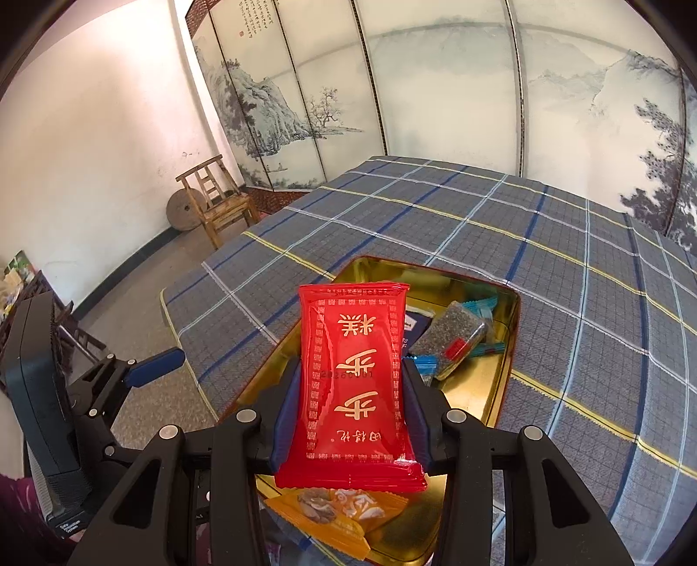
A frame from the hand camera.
Is the surface at (196, 91) further away from the camera than the red snack packet at (355, 379)? True or false?
true
Work out which of the surface at (400, 359) and the surface at (280, 400) is closer to the camera.
surface at (280, 400)
Could you work out the distance between the surface at (196, 91) and the red snack packet at (355, 379) (centimeters)? Round it. Leave out the unit.
328
Please give distance of the surface at (194, 139) from the surface at (264, 323). Report lengths in centimeters. Round it. Leave out the unit.
298
Quick one: depth of the surface at (471, 355) (centimeters)? Round it. Leave out the unit.
22
The surface at (152, 257) from the surface at (280, 400), distance (centimeters)? Round it. Leave out the unit.
309
Compute the depth of the surface at (264, 323) in camera coordinates. Report lengths in centimeters. Round it. Leave out the unit.
31
What distance is the surface at (152, 257) from the camera at (centimeters)? Round it. Leave out the unit.
231
